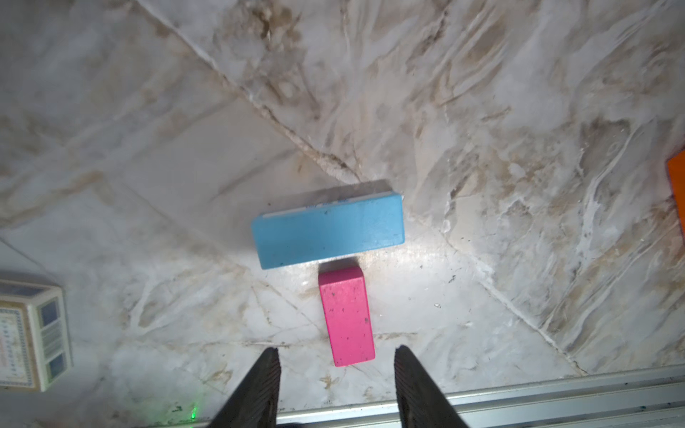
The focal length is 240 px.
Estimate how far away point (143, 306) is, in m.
0.15
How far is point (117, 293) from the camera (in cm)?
15.1
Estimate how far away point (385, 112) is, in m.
0.14
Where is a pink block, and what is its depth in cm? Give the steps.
Position in the image: (341, 284)
Endpoints: (339, 270), (357, 362)
Apparent size = √((357 - 339)² + (362 - 270)²) = 94 px
Actual size ≈ 6.1 cm
Depth = focal length · actual size / apparent size = 240 · 6.1 / 94 = 15.6 cm
